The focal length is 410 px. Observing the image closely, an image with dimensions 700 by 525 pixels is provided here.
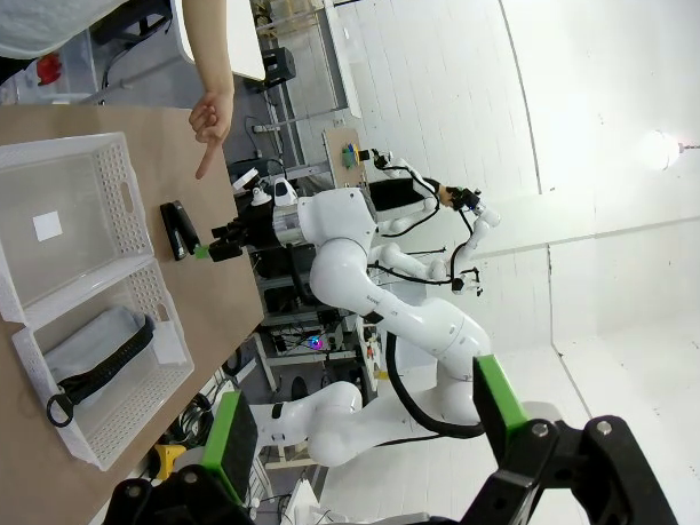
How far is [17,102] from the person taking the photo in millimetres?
1034

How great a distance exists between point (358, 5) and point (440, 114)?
4.036 ft

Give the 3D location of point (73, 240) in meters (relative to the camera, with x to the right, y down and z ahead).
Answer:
(-0.439, -0.036, 0.559)

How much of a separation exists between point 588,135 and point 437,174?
1416mm

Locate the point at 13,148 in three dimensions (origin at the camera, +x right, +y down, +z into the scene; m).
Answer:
(-0.412, -0.142, 0.374)

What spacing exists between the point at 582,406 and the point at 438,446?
1209mm

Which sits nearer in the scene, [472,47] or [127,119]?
[127,119]

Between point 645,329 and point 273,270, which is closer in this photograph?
point 273,270

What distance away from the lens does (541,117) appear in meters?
3.136

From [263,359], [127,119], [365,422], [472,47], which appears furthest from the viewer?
[472,47]

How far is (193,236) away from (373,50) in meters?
3.104

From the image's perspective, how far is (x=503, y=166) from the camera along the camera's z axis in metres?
3.343

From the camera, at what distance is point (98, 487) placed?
483mm

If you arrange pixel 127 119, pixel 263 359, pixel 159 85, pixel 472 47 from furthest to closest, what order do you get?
pixel 472 47 > pixel 263 359 > pixel 159 85 > pixel 127 119

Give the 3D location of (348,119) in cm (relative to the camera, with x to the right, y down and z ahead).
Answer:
(-1.1, -126.9, 353.6)

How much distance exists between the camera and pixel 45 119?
494 mm

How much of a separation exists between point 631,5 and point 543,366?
348.0cm

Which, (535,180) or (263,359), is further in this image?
(535,180)

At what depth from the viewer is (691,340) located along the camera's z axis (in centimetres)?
290.4

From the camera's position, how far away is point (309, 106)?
3615 mm

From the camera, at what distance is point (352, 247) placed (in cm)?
70.9

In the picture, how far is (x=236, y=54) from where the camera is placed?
1171 mm

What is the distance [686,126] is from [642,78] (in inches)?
25.16
